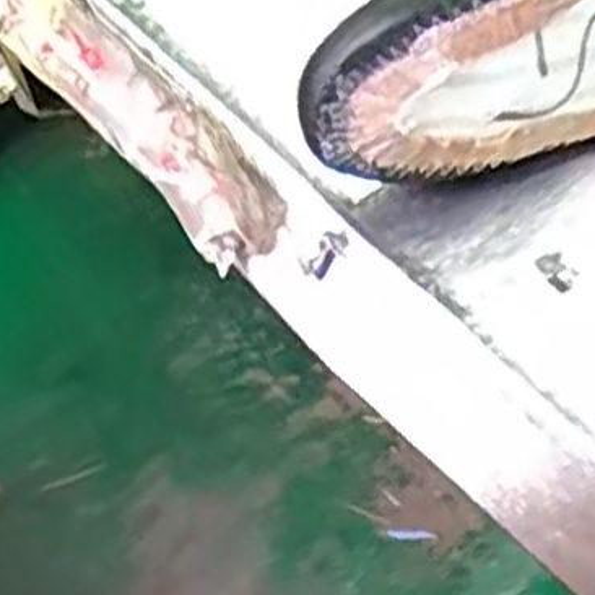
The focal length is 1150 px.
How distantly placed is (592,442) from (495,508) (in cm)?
4.7

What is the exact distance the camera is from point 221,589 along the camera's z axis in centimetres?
104.9

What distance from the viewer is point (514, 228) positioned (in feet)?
1.424

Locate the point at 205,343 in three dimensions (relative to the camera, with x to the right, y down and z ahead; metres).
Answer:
(-0.094, 0.049, 1.207)

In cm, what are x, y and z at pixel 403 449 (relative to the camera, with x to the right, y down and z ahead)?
(10.3, 14.8, 110.6)

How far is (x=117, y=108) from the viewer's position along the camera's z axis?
52.1cm

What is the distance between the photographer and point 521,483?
38.8 centimetres

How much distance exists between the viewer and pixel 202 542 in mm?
1077

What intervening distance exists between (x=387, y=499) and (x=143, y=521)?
0.231 metres

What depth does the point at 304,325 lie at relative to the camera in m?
0.452

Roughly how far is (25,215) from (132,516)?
15.21 inches

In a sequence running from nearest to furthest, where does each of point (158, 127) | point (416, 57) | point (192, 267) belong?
point (416, 57) → point (158, 127) → point (192, 267)

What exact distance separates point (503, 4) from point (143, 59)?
17.2 centimetres

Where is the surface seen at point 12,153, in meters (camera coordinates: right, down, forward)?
(-0.320, -0.160, 1.370)

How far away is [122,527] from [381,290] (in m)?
0.720

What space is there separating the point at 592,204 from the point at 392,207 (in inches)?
3.03

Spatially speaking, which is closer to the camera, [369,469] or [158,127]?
[158,127]

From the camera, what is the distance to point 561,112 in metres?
0.425

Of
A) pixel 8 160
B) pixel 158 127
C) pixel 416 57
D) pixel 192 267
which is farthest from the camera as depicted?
pixel 8 160

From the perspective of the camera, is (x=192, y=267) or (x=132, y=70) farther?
(x=192, y=267)

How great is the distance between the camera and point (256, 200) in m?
0.450

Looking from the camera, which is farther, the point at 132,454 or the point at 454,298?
the point at 132,454

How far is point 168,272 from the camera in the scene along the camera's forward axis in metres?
1.234
